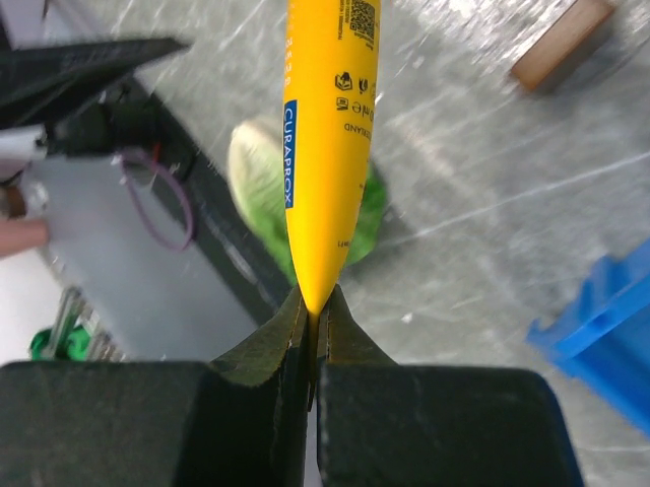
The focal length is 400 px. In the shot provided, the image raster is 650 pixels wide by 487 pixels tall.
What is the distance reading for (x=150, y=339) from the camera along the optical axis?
2.356ft

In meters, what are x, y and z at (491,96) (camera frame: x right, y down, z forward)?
(0.128, -0.117, 0.320)

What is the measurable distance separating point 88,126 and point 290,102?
0.443 m

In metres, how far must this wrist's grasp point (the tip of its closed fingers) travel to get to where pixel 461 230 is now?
0.245

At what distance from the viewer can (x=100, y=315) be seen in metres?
0.809

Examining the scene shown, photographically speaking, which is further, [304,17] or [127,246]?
[127,246]

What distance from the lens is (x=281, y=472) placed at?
0.069 metres

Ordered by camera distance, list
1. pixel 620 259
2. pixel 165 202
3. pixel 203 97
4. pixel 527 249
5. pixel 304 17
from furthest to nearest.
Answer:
pixel 165 202 → pixel 203 97 → pixel 527 249 → pixel 620 259 → pixel 304 17

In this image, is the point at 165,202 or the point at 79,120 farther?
the point at 165,202

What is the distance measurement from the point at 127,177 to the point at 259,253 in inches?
11.34

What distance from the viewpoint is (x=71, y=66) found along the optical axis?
0.133m

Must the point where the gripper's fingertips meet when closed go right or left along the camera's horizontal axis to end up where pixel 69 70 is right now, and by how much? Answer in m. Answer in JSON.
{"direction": "left", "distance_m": 0.084}

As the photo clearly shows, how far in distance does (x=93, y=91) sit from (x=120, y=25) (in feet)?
1.640

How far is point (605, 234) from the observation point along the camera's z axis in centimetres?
30.0

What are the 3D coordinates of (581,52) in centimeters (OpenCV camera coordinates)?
(14.9, -11.3, 23.7)

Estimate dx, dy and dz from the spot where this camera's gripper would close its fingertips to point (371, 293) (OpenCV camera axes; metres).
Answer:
(0.047, 0.038, 0.282)

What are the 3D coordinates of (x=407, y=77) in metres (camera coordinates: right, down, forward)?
(0.067, -0.145, 0.353)

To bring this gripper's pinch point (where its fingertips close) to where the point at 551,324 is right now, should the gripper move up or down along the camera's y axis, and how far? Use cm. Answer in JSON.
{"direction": "down", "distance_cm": 5.2}

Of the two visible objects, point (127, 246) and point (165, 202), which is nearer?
point (165, 202)

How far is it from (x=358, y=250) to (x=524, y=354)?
0.177m

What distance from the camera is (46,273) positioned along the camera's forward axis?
925 millimetres

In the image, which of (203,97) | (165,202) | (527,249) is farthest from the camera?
(165,202)

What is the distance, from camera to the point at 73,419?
0.031m

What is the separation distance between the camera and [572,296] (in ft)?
1.061

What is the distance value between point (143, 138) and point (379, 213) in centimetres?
35.3

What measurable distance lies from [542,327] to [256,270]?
33.1cm

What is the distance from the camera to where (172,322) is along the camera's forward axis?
663 mm
